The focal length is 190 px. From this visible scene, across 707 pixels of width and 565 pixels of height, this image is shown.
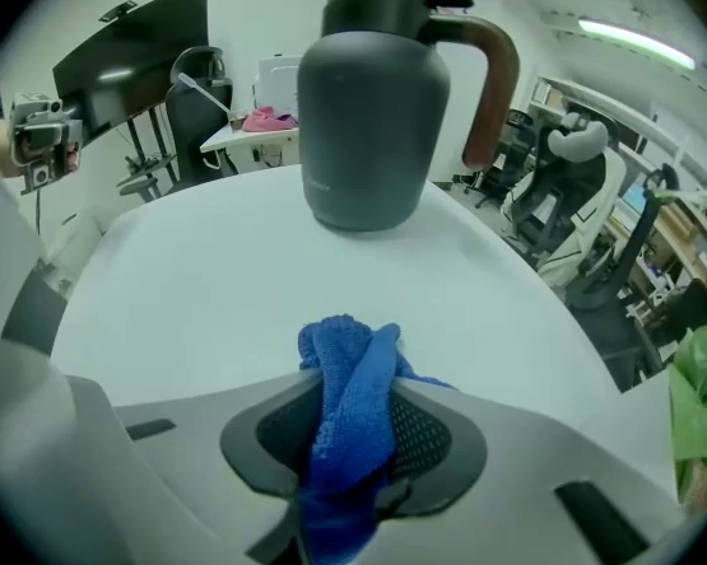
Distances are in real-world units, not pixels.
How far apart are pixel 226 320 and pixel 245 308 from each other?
0.057 feet

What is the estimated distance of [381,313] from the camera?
5.60 inches

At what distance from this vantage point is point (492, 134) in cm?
9.3

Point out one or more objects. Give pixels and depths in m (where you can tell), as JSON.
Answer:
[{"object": "jug", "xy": [372, 110], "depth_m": 0.104}, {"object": "cloth", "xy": [345, 429]}]

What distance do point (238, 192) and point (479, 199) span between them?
8.456 feet

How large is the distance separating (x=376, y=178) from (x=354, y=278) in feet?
0.278

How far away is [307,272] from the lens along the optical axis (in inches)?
6.46

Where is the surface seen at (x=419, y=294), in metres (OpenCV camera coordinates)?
(0.055, 0.010, 0.155)

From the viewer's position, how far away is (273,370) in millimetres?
113

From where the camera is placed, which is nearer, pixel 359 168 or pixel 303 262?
pixel 359 168

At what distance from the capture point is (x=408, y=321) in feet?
0.456

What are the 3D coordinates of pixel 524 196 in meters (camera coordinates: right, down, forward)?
(1.062, -0.536, 0.883)

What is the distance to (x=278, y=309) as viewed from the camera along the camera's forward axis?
140 millimetres

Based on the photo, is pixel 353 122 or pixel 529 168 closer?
pixel 353 122

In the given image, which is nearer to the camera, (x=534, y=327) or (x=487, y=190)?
(x=534, y=327)

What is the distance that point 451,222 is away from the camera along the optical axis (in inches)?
9.00

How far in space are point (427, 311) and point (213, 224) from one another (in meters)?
0.259

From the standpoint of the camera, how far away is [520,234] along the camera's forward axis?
932 mm
